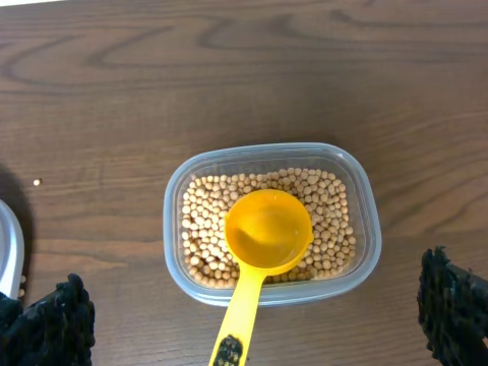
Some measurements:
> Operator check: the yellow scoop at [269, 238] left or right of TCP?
Right
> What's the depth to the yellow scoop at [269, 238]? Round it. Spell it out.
Twenty-five centimetres
